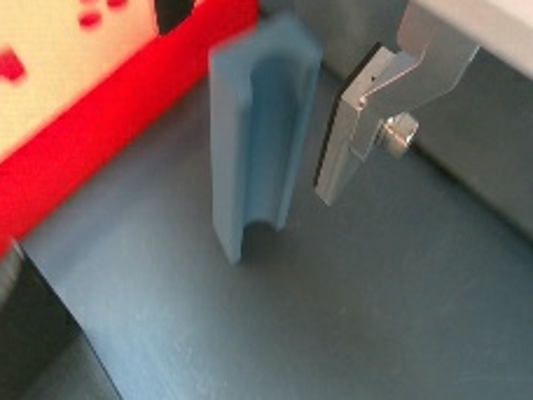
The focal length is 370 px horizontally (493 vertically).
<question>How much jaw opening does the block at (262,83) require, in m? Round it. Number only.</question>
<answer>0.04</answer>
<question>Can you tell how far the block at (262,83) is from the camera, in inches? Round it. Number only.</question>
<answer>6</answer>
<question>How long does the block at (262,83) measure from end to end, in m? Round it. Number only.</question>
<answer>0.10</answer>
